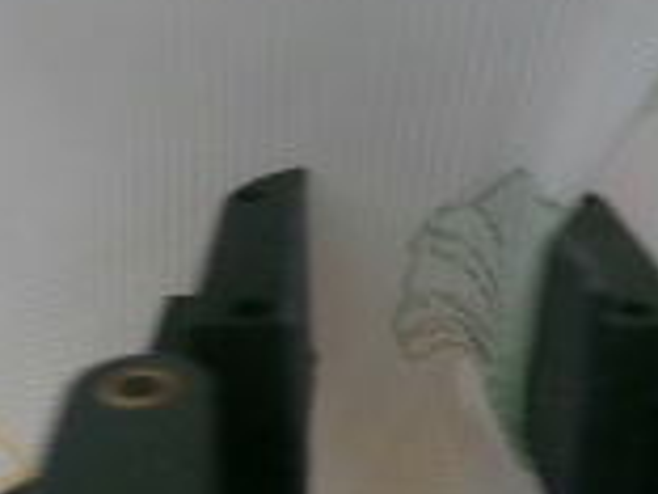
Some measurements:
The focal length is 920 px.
(1) Depth ordering question: the point at (162, 382) in front of the point at (78, 86) relative to the camera?
Solution: yes
